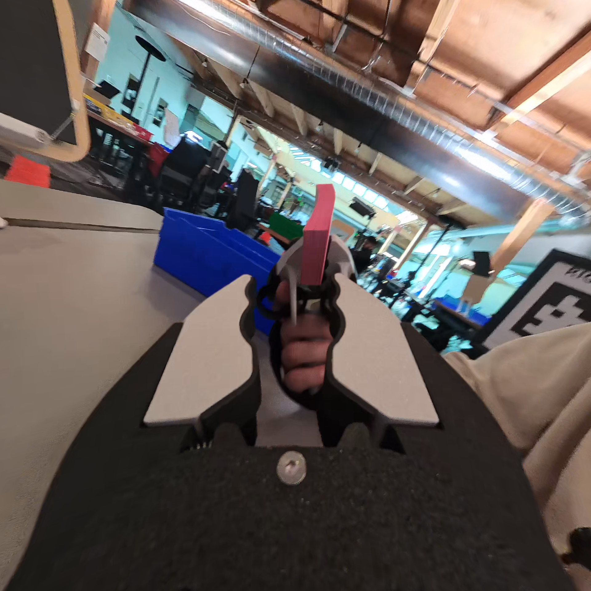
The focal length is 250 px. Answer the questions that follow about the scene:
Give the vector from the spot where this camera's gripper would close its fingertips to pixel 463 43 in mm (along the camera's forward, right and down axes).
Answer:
(2660, 1903, -2835)

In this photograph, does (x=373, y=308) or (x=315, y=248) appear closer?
(x=373, y=308)

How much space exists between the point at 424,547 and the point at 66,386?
249 millimetres

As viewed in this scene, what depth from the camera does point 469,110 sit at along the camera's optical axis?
3.379 meters

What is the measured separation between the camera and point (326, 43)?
3.404 metres

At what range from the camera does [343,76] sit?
3.245 metres

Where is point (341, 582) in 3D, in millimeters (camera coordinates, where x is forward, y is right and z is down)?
(37, 7, 42)

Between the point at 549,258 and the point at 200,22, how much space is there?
18.828ft

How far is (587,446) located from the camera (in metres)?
0.267

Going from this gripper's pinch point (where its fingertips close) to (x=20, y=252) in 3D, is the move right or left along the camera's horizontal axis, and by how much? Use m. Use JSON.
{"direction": "left", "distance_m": 0.328}

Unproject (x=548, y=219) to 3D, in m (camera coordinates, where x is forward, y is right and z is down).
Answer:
(3.809, 3.894, -1.170)

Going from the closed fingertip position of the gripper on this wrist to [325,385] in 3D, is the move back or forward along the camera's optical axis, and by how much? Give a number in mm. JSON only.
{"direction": "back", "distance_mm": 68}

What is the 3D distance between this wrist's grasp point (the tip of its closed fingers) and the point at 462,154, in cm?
423.0

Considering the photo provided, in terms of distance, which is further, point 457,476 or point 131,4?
point 131,4

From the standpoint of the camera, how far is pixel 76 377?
0.200m

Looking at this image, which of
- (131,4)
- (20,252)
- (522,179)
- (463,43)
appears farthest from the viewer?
(131,4)

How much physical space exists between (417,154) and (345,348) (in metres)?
4.650

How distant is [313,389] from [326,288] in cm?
9.0

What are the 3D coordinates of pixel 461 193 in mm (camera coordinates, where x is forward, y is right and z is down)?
(3818, 2552, -1571)

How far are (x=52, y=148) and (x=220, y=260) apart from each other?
0.240m

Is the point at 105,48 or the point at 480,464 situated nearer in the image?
the point at 480,464

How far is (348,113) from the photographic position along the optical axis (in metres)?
3.760

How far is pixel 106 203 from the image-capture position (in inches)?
23.79

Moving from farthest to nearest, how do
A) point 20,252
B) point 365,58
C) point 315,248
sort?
point 365,58 → point 20,252 → point 315,248

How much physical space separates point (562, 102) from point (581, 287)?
12.932 feet

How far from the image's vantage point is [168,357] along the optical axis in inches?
3.07

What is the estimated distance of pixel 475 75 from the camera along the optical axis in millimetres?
3076
